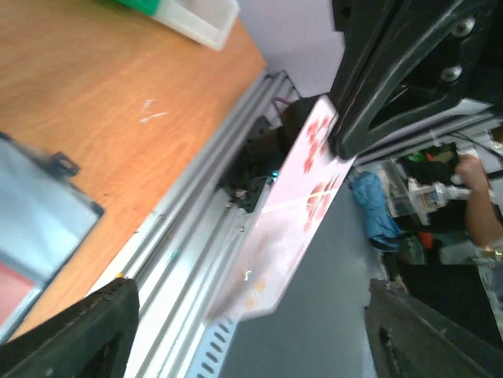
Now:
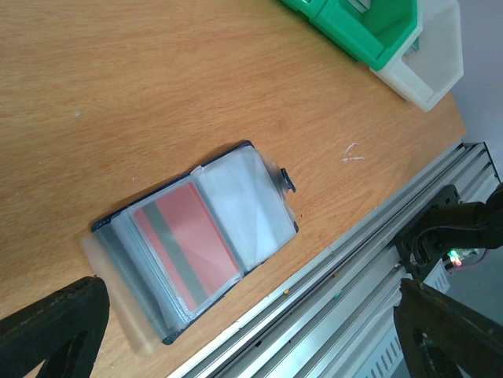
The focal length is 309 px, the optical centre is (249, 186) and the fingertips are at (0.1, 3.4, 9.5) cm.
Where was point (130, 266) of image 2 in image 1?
out of view
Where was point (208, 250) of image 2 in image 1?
out of view
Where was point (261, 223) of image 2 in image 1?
[46, 222]
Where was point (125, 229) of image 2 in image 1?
out of view
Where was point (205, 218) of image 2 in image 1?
out of view
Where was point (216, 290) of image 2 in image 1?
[5, 321]
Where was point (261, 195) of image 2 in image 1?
[35, 191]
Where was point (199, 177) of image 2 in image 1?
out of view
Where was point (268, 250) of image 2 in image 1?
[68, 248]
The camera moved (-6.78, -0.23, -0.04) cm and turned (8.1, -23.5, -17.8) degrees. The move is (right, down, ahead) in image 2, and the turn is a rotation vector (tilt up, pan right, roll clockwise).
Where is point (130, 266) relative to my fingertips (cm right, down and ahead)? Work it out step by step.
Match in image 1: out of view, so can't triangulate
Depth ≈ 21.3 cm
Right of the camera = (x - centre x) · depth / focal length = (130 - 249) · 21.3 / 309 = -8.2 cm
Down from the camera = (y - centre y) · depth / focal length = (266 - 186) · 21.3 / 309 = 5.5 cm
From the fingertips = (right, down, depth) - fingertips = (-8.2, 5.5, 21.3) - (0.1, 3.4, 9.5) = (-8.3, 2.1, 11.8) cm
Between the fingers? no
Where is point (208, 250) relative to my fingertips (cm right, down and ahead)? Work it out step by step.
Match in image 1: out of view, so can't triangulate
Depth ≈ 24.3 cm
Right of the camera = (x - centre x) · depth / focal length = (208 - 249) · 24.3 / 309 = -3.2 cm
Down from the camera = (y - centre y) · depth / focal length = (250 - 186) · 24.3 / 309 = 5.0 cm
From the fingertips = (right, down, depth) - fingertips = (-3.2, 5.0, 24.3) - (0.1, 3.4, 9.5) = (-3.3, 1.6, 14.8) cm
Between the fingers? no
